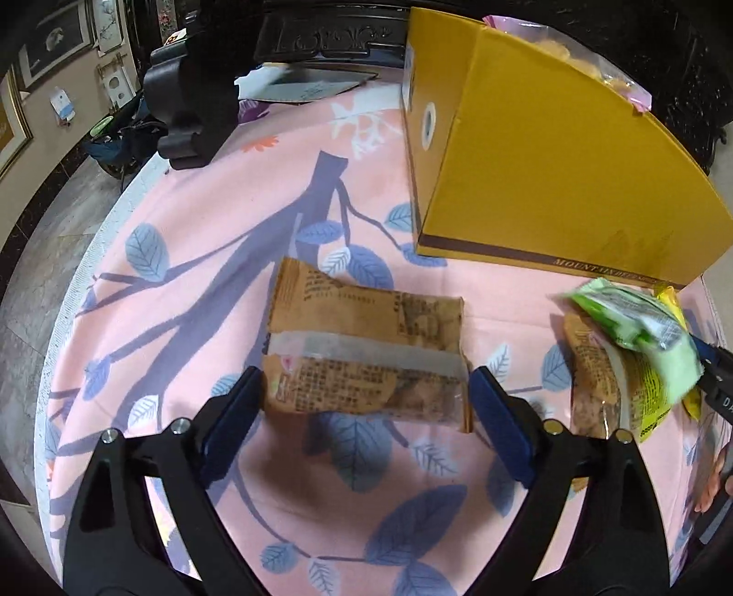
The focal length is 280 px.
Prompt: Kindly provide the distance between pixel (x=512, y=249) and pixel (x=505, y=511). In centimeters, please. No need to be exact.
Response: ~14 centimeters

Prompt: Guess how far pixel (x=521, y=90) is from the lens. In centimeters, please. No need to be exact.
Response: ~7 centimeters

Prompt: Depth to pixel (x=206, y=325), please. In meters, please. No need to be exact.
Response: ~0.12 meters

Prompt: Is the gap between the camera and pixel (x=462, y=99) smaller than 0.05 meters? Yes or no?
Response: no

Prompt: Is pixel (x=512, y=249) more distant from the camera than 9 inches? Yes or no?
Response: no

